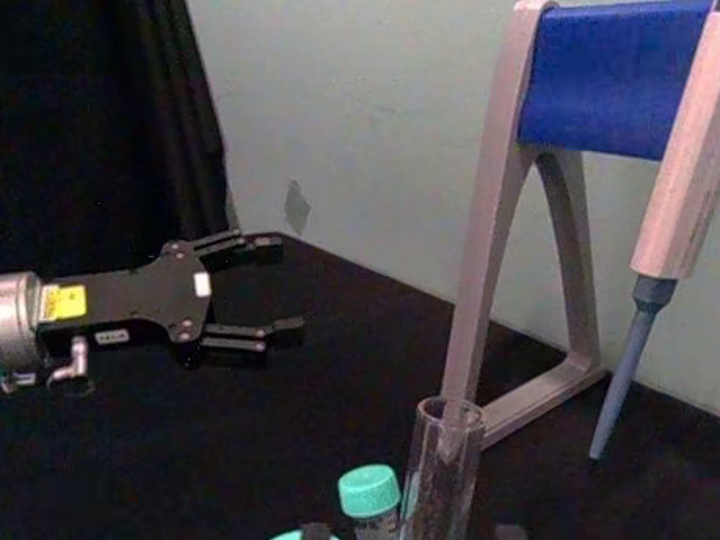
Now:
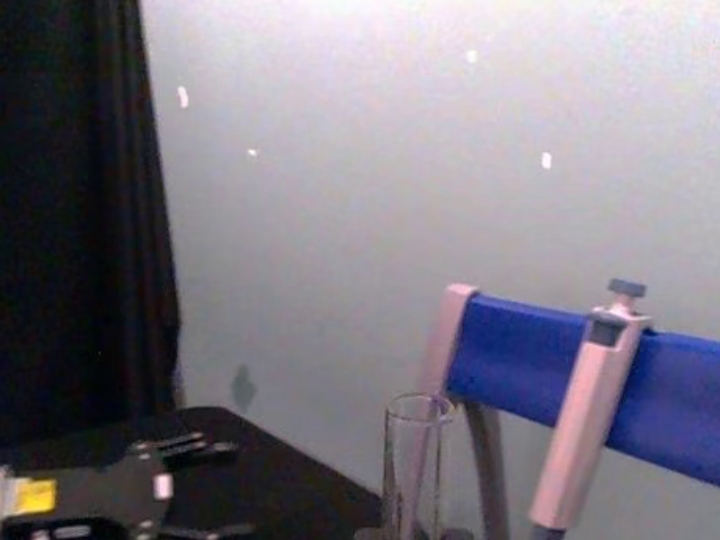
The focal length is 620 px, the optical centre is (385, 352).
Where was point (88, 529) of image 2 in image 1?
[127, 333]
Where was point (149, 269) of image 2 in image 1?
[181, 87]
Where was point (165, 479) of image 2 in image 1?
[204, 277]
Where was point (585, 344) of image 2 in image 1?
[712, 16]
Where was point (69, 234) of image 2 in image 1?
[90, 56]
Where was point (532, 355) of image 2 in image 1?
[629, 70]
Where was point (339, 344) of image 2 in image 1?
[392, 137]
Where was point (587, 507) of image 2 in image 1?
[691, 283]
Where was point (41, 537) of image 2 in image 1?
[79, 343]
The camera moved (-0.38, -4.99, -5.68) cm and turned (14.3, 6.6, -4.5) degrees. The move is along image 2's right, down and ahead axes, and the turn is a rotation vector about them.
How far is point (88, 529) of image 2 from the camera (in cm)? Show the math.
In image 1: (127, 333)
Lens distortion: small
Corrected for the turn = (127, 333) rotated by (-14.3, -6.6, 4.5) degrees = (28, 468)
Shift in y = 468 − 529 = -61 px
Pixels from centre = 468 − 352 = 116 px
Depth = (focal length × move down − pixels from centre × move ahead) / shift = (620 × (-4.99) − 116 × (-5.68)) / (-61) = (-3093.8 − (-658.88)) / (-61) = -2434.92 / (-61) = 39.9 cm
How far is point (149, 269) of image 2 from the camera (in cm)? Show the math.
In image 1: (181, 87)
Lens distortion: small
Corrected for the turn = (181, 87) rotated by (-14.3, -6.6, 4.5) degrees = (132, 231)
Shift in y = 231 − 269 = -38 px
Pixels from centre = 231 − 352 = -121 px
Depth = (focal length × move down − pixels from centre × move ahead) / shift = (620 × (-4.99) − (-121) × (-5.68)) / (-38) = (-3093.8 − 687.28) / (-38) = -3781.08 / (-38) = 99.5 cm
